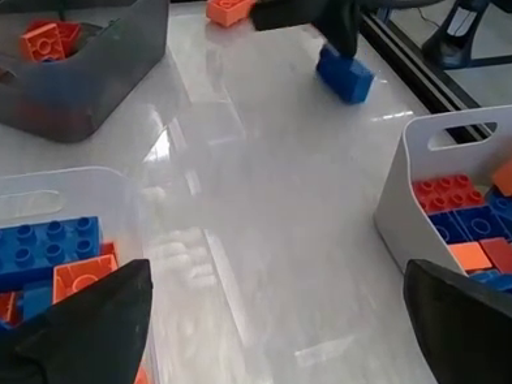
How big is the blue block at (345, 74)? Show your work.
Physical size ≈ 6.8 cm
Endpoints: (321, 50), (367, 96)
Apparent size = √((367 - 321)² + (96 - 50)²) = 65 px
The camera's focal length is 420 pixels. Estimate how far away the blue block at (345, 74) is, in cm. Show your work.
Depth = focal length · physical size / apparent size = 420 · 6.8 / 65 = 43.9 cm
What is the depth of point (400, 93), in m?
0.442
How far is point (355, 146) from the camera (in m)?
0.384
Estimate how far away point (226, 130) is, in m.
0.387
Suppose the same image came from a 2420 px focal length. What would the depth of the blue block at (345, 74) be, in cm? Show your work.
Depth = focal length · physical size / apparent size = 2420 · 6.8 / 65 = 253.2 cm
